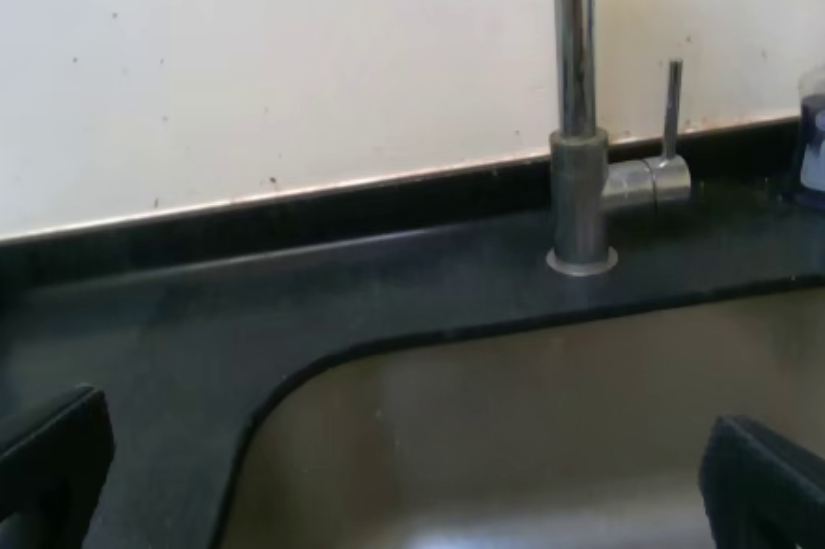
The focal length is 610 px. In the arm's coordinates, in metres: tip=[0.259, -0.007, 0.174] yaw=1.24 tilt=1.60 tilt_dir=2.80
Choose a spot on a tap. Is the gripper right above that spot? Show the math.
Tap: at (570, 83)
Going straight down, the gripper lands: below the picture
Gap right in the picture ≈ 0.091 m
Gap up in the picture ≈ 0.309 m
Picture right, in the arm's axes = (cos(yaw), sin(yaw)) = (cos(1.24), sin(1.24)) = (0.325, 0.946)
Picture up, in the arm's axes = (-sin(yaw), cos(yaw)) = (-0.946, 0.325)
Move = gap right × picture right + gap up × picture up = 0.091 × (0.325, 0.946) + 0.309 × (-0.946, 0.325) = (-0.263, 0.187) m
Goal = tip + move = (0.259, -0.007) + (-0.263, 0.187) = (-0.004, 0.180) m
Distance to move = √((-0.263)² + 0.187²) = 0.323 m
Lined up (within 0.02 m)? 0.323 ≥ 0.02, so no
